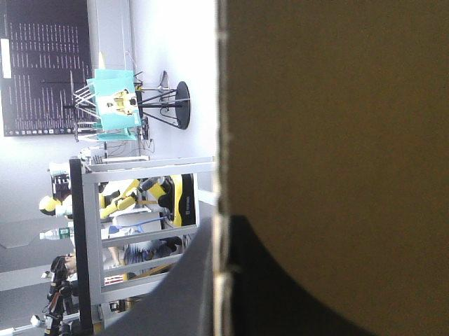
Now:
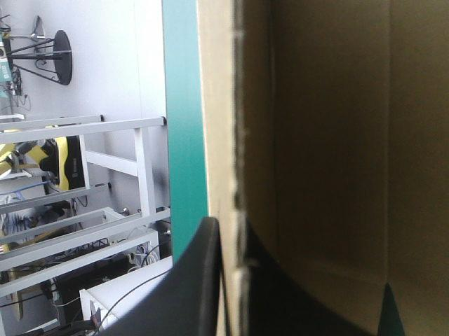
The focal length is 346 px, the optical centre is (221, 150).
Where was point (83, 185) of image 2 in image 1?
[193, 223]
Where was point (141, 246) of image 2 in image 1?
hidden
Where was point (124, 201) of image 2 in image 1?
hidden
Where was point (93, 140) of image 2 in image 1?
[205, 179]
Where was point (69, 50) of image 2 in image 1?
[188, 98]
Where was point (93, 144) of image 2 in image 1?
[205, 183]
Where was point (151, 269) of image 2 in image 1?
hidden
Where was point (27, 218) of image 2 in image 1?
[145, 251]
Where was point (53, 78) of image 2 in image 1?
[174, 123]
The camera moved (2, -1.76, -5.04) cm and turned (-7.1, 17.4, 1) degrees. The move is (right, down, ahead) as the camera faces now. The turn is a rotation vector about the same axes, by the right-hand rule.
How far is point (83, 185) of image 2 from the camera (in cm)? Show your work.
In image 1: (193, 223)
Lens distortion: small
Corrected for the turn = (193, 223) rotated by (7.1, -17.4, -1) degrees = (84, 184)
Disparity in x = 84 - 83 = 1 px, too small to triangulate
Depth by eye ≈ 303.6 cm
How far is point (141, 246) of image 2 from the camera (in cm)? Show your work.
In image 1: hidden, so can't triangulate
Depth by eye ≈ 217.3 cm
